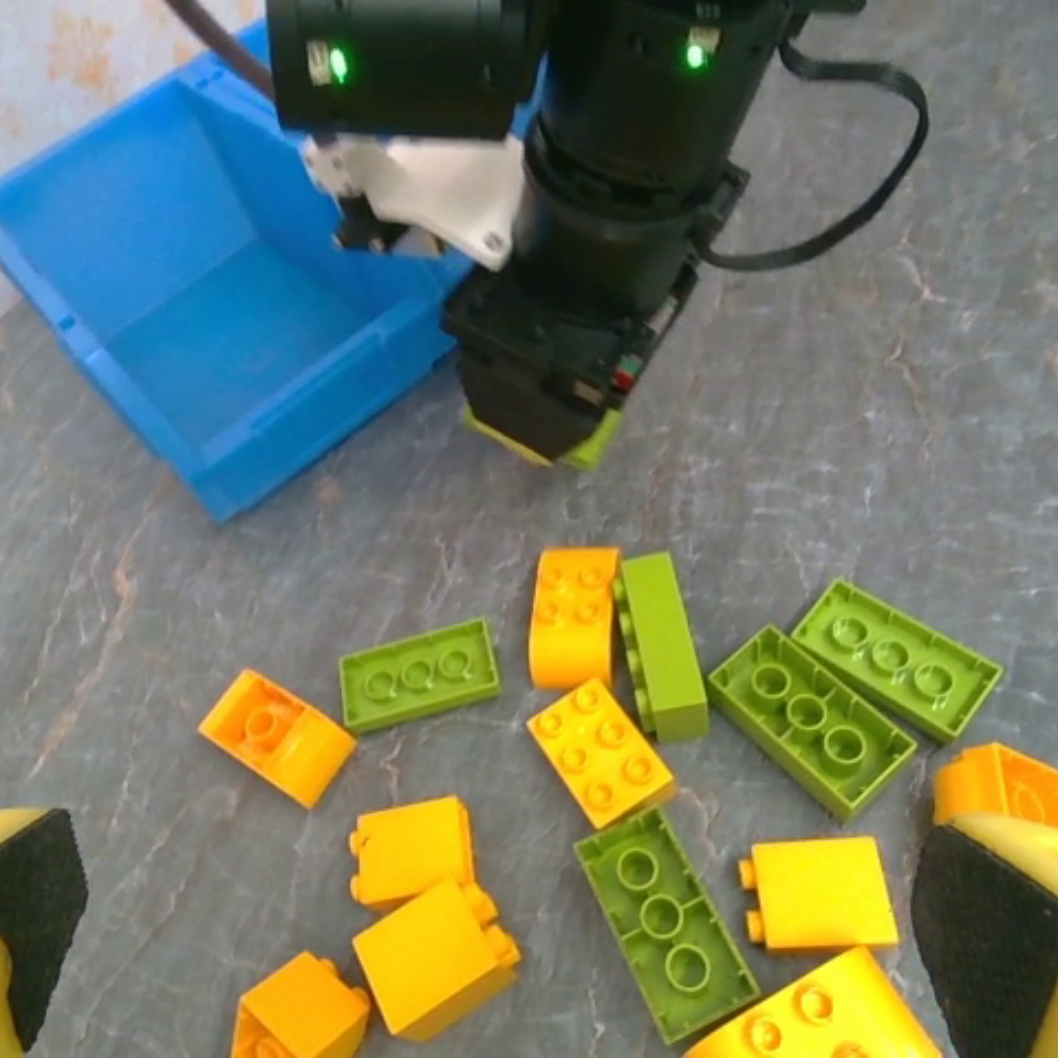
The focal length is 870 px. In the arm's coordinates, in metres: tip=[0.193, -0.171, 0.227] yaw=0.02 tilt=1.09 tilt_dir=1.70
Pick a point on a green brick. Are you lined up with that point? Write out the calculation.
Green brick: at (691, 970)
Going straight down, the gripper lands at: (651, 1052)
Offset right in the image ≈ 0.015 m
Offset up in the image ≈ 0.020 m
Image right, in the arm's axes = (cos(yaw), sin(yaw)) = (cos(0.02), sin(0.02)) = (1.000, 0.020)
Image up, in the arm's axes = (-sin(yaw), cos(yaw)) = (-0.020, 1.000)
Move = offset right * image right + offset up * image up = 0.015 * (1.000, 0.020) + 0.020 * (-0.020, 1.000) = (0.015, 0.020) m
Goal = tip + move = (0.193, -0.171) + (0.015, 0.020) = (0.208, -0.151) m
Distance to move = sqrt(0.015^2 + 0.020^2) = 0.025 m
Lined up (within 0.02 m)? 0.025 >= 0.02, so no
